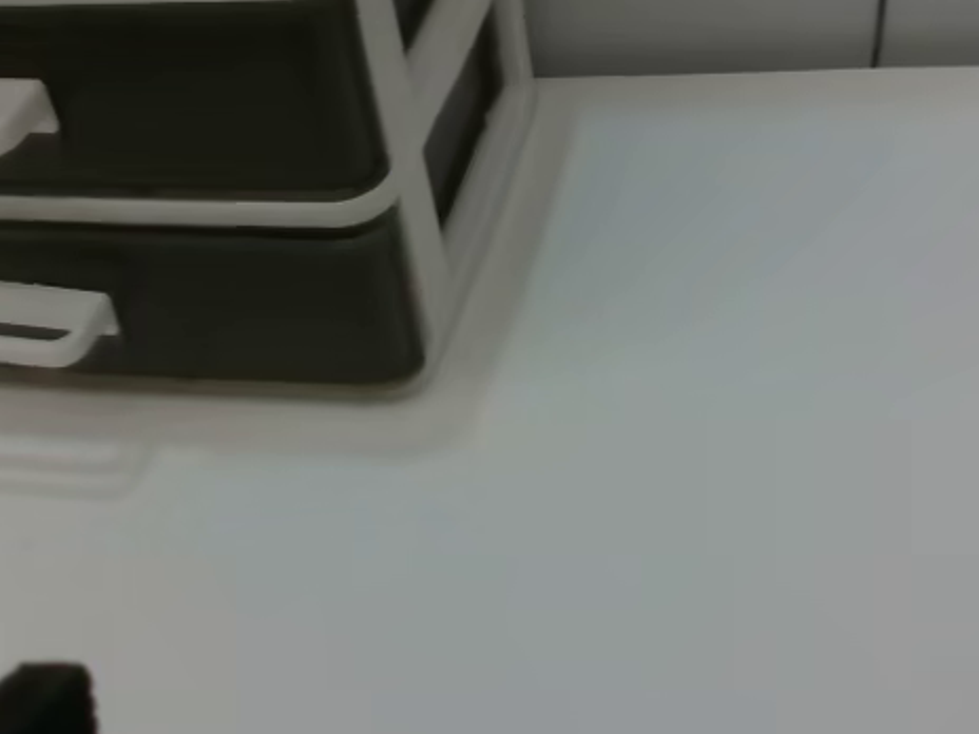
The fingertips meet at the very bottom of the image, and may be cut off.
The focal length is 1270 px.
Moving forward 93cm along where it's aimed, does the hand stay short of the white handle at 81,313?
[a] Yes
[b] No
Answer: [b] No
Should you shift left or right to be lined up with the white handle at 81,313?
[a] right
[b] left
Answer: [b] left
